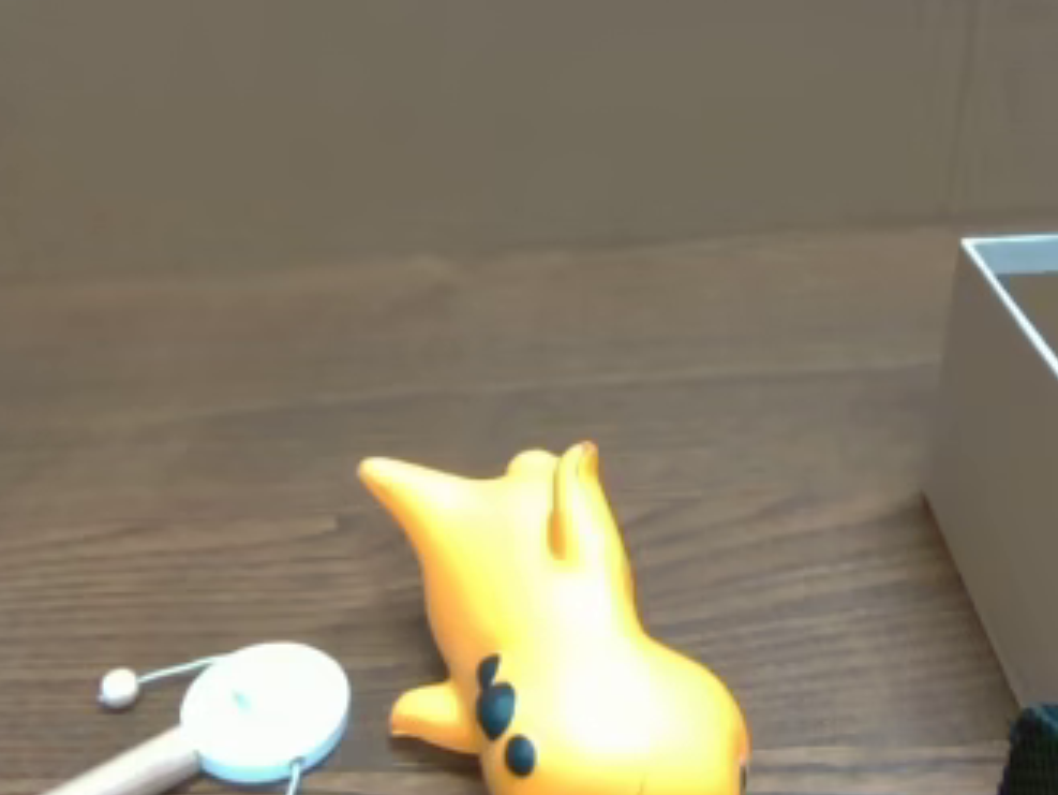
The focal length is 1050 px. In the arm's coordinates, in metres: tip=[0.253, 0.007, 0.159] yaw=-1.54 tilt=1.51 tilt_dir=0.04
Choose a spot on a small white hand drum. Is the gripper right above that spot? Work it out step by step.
Small white hand drum: pixel (255, 716)
Where the gripper would land: below the picture
Offset right in the picture ≈ -0.083 m
Offset up in the picture ≈ 0.152 m
Picture right, in the arm's axes = (cos(yaw), sin(yaw)) = (cos(-1.54), sin(-1.54)) = (0.031, -1.000)
Picture up, in the arm's axes = (-sin(yaw), cos(yaw)) = (1.000, 0.031)
Move = offset right · picture right + offset up · picture up = -0.083 · (0.031, -1.000) + 0.152 · (1.000, 0.031) = (0.149, 0.088) m
New position = tip + move = (0.253, 0.007) + (0.149, 0.088) = (0.402, 0.095) m
Length of the move = √(0.149² + 0.088²) = 0.173 m
Lined up (within 0.02 m)? 0.173 ≥ 0.02, so no
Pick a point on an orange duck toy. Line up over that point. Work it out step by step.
Orange duck toy: pixel (561, 690)
Where the gripper would land: below the picture
Offset right in the picture ≈ 0.006 m
Offset up in the picture ≈ 0.110 m
Picture right, in the arm's axes = (cos(yaw), sin(yaw)) = (cos(-1.54), sin(-1.54)) = (0.031, -1.000)
Picture up, in the arm's axes = (-sin(yaw), cos(yaw)) = (1.000, 0.031)
Move = offset right · picture right + offset up · picture up = 0.006 · (0.031, -1.000) + 0.110 · (1.000, 0.031) = (0.110, -0.003) m
New position = tip + move = (0.253, 0.007) + (0.110, -0.003) = (0.363, 0.004) m
Length of the move = √(0.110² + (-0.003)²) = 0.110 m
Lined up to begin with (within 0.02 m)? 0.110 ≥ 0.02, so no
